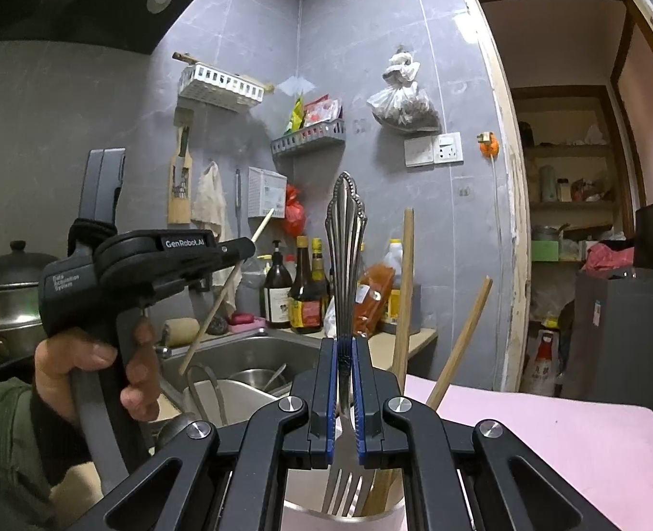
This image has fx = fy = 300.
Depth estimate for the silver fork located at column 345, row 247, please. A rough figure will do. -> 12 cm
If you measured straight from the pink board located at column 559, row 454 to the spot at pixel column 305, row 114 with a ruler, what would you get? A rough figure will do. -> 109 cm
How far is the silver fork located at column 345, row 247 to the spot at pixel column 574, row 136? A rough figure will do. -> 222 cm
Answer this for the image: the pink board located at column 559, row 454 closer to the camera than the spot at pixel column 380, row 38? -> yes
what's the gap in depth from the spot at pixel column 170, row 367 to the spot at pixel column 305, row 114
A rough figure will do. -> 36 cm
